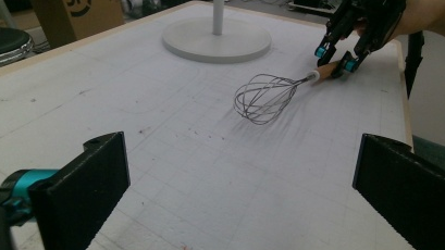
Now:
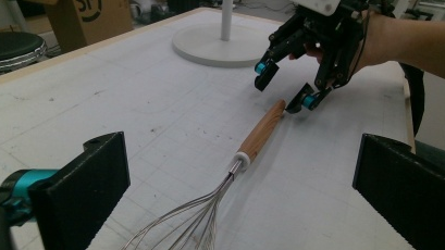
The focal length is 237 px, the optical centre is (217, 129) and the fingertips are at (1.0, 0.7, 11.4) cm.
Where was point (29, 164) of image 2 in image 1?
[7, 171]
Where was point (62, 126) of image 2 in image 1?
[44, 129]
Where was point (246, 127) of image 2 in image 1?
[239, 126]
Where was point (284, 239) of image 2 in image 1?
[280, 247]
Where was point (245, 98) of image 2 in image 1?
[238, 95]
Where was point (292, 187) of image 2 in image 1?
[288, 190]
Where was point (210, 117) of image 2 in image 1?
[202, 117]
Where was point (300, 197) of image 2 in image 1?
[297, 200]
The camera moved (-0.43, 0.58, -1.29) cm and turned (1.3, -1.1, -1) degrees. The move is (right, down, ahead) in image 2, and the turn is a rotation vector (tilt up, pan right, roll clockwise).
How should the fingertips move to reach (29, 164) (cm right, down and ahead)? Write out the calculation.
Same point in image 1: (7, 171)
Lens distortion: small
Without the rotation = (7, 171) rotated by (-1.3, 1.1, 1) degrees = (13, 172)
Shift in x = 13 - 29 = -16 px
Pixels from centre = 13 - 217 = -204 px
Depth = (focal length * move right - pixels from centre * move ahead) / shift = (237 * (-0.43) - (-204) * (-1.29)) / (-16) = (-101.91 - 263.16) / (-16) = -365.07 / (-16) = 22.8 cm
Right of the camera ~ -18.3 cm
Down from the camera ~ 3.4 cm
Offset = (right, down, depth) - fingertips = (-18.3, 3.4, 22.8) - (1.0, 0.7, 11.4) = (-19.3, 2.7, 11.4) cm
If I closed now, would that point be between the fingertips? no
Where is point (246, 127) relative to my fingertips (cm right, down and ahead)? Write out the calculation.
Same point in image 1: (239, 126)
Lens distortion: small
Without the rotation = (239, 126) rotated by (-1.3, 1.1, 1) degrees = (244, 132)
Shift in y = 132 - 127 = 5 px, too small to triangulate
Depth ~ 28.8 cm
Right of the camera = (x - centre x) * depth / focal length = (246 - 217) * 28.8 / 237 = 3.5 cm
Down from the camera = (y - centre y) * depth / focal length = (127 - 129) * 28.8 / 237 = -0.2 cm
Offset = (right, down, depth) - fingertips = (3.5, -0.2, 28.8) - (1.0, 0.7, 11.4) = (2.5, -0.9, 17.4) cm
If I closed now, would that point be between the fingertips? no
